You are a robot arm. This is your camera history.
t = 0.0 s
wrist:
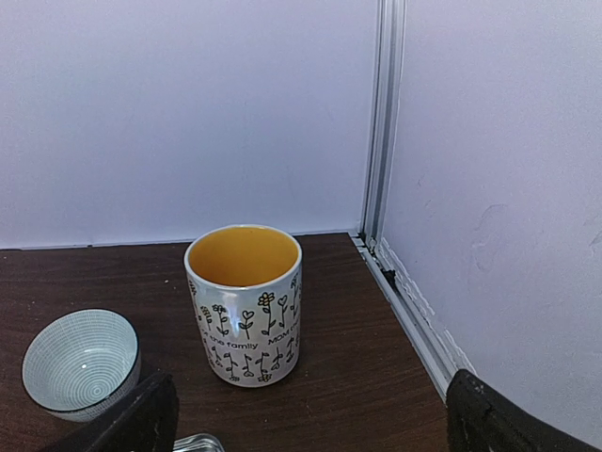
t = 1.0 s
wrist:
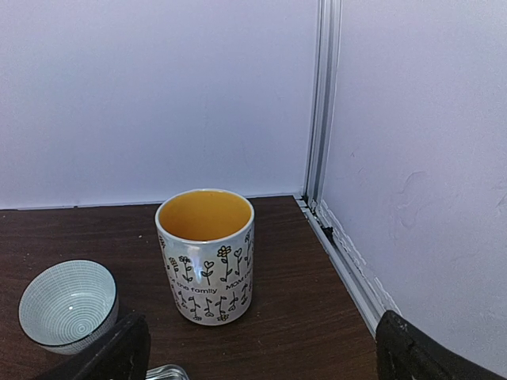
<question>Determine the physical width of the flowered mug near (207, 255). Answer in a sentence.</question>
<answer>My estimate is 3.2 inches.</answer>
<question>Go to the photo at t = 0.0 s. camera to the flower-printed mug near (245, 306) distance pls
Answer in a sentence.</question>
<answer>It's 8.0 inches away.</answer>
